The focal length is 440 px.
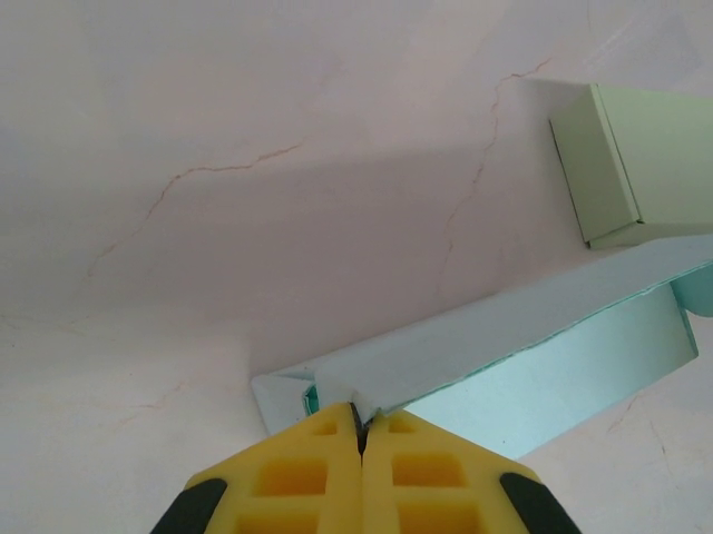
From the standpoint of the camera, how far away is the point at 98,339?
0.623 ft

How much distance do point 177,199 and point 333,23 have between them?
0.16 meters

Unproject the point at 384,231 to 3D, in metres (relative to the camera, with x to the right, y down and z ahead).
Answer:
(0.016, -0.020, 0.253)

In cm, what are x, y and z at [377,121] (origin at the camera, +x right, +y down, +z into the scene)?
(1.2, -9.1, 27.4)

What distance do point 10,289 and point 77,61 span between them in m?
0.12

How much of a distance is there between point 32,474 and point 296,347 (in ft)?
0.38

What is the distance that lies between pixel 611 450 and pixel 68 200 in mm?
326

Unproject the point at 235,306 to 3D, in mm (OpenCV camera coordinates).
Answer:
(-59, 20, 213)

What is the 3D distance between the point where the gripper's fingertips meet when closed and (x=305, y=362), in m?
0.13

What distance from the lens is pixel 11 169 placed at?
197mm

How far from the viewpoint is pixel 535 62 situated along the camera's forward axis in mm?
341

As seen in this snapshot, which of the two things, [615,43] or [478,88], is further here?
[615,43]

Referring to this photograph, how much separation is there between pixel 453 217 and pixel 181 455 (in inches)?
7.71

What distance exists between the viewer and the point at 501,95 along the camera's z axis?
31.8 cm

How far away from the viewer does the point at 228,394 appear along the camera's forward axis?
0.20 m

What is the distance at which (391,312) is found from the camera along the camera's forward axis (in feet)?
0.79

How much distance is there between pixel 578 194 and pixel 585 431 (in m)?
0.16

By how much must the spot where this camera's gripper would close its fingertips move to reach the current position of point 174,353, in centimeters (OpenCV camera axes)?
(-8.5, 0.5, 10.5)

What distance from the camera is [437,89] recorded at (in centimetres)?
29.9

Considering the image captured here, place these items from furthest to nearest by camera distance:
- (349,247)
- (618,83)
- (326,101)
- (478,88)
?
(618,83), (478,88), (326,101), (349,247)

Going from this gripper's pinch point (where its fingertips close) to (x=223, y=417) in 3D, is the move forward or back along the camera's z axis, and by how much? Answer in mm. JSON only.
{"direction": "forward", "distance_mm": 104}

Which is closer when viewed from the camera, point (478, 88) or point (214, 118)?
point (214, 118)

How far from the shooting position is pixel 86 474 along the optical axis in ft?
0.57

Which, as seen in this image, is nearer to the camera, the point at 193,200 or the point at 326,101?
the point at 193,200

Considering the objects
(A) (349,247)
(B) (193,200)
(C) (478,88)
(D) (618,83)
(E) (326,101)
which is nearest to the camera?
(B) (193,200)

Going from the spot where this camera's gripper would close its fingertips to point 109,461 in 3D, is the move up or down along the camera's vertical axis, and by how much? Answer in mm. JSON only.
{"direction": "down", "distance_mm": 46}

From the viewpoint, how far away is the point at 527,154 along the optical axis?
0.31 meters
